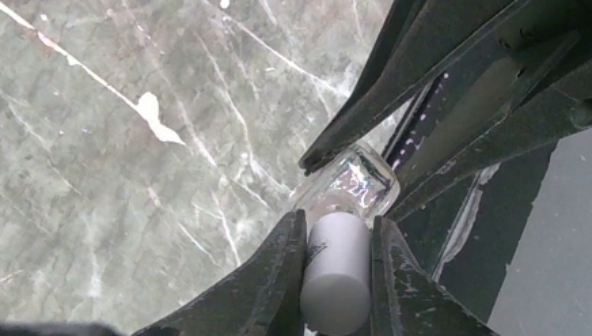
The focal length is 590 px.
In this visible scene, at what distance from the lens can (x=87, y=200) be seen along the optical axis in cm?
30.1

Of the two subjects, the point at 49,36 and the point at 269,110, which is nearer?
the point at 49,36

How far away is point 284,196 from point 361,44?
119mm

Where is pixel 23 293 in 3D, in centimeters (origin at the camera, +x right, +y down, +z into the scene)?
(-12.2, 5.7, 28.3)

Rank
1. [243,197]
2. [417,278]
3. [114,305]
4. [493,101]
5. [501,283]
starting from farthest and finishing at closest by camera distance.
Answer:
[501,283]
[243,197]
[114,305]
[493,101]
[417,278]

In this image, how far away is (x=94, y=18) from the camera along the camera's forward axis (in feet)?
1.043

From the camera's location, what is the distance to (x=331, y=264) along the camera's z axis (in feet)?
0.402

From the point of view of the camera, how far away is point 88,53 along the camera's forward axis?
313 millimetres

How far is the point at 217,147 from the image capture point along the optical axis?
33.3 cm

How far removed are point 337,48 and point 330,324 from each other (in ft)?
0.924

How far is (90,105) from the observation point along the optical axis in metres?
0.309

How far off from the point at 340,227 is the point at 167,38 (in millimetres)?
227

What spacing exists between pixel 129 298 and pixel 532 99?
0.228 meters

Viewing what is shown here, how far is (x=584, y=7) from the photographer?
0.434ft

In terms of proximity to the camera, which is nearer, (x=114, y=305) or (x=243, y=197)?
(x=114, y=305)

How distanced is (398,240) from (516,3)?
0.198 ft

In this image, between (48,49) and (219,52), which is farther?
(219,52)

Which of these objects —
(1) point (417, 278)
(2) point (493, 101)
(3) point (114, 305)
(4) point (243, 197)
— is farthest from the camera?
(4) point (243, 197)

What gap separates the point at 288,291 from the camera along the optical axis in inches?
3.91

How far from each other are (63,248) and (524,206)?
306 mm

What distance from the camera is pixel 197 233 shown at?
32.0cm

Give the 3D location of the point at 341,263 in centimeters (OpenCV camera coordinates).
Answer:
(1.0, 2.0, 12.2)

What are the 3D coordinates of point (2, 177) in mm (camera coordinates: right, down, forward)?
(-134, 4, 287)
